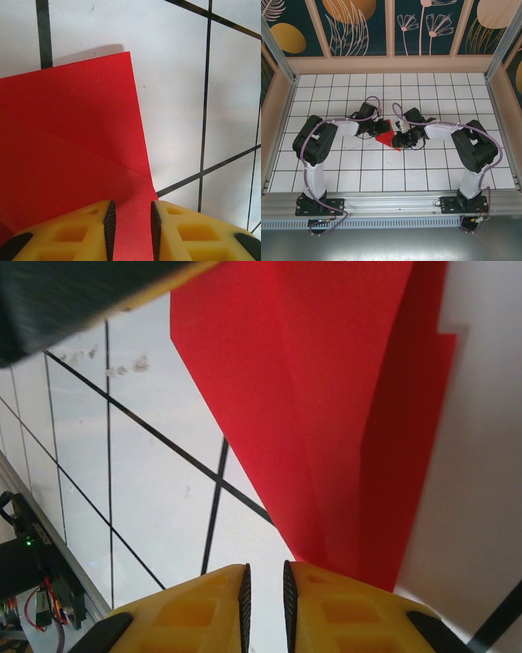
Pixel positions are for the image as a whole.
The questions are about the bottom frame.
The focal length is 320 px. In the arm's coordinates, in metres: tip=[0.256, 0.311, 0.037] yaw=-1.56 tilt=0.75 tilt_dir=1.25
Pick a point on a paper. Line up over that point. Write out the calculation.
Paper: pixel (326, 383)
Spot straight below the gripper: (313, 548)
Offset right in the picture ≈ 0.006 m
Offset up in the picture ≈ 0.054 m
Picture right, in the arm's axes = (cos(yaw), sin(yaw)) = (cos(-1.56), sin(-1.56)) = (0.011, -1.000)
Picture up, in the arm's axes = (-sin(yaw), cos(yaw)) = (1.000, 0.011)
Move = offset right · picture right + offset up · picture up = 0.006 · (0.011, -1.000) + 0.054 · (1.000, 0.011) = (0.054, -0.005) m
Goal = tip + move = (0.256, 0.311) + (0.054, -0.005) = (0.310, 0.306) m
Distance to move = √(0.054² + (-0.005)²) = 0.054 m
Lined up before moving (within 0.02 m)? 0.054 ≥ 0.02, so no
